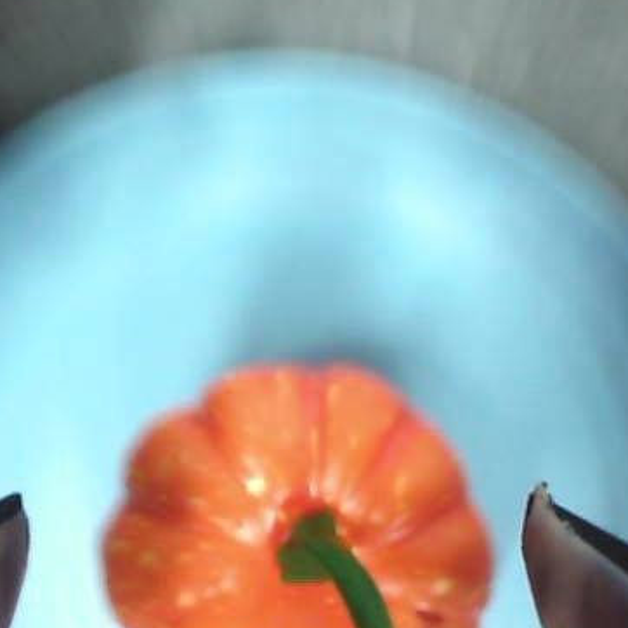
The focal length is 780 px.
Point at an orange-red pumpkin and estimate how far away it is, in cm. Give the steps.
Pixel: (299, 583)
Opposite edges: (106, 541), (490, 575)
Size in the image = sqrt((490 - 106)^2 + (575 - 541)^2) = 386 px
Real size ≈ 7.0 cm
Depth = focal length * real size / size in the image = 780 * 7.0 / 386 = 14.1 cm
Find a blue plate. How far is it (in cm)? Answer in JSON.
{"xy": [281, 210], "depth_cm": 20.1}
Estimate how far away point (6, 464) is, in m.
0.200
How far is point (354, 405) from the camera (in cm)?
14.4
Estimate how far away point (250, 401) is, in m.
0.145
